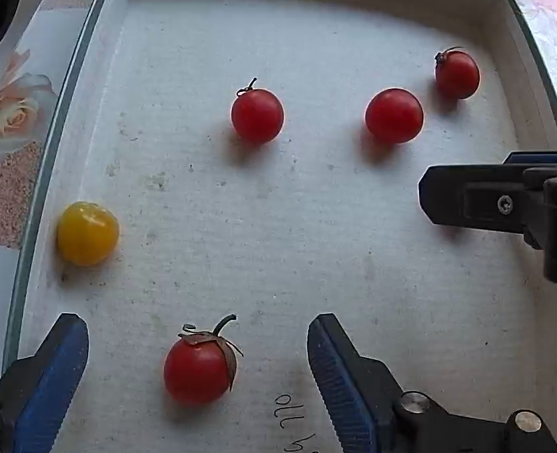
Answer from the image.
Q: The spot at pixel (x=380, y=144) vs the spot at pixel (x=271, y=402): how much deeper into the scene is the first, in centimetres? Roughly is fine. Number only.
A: 4
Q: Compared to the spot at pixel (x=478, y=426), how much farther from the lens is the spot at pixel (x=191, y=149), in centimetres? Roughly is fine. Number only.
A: 7
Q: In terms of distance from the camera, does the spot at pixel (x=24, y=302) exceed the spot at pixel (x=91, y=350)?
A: no
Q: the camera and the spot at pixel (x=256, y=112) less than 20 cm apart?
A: yes
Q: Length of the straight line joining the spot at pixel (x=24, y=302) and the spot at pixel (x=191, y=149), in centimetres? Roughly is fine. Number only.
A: 8
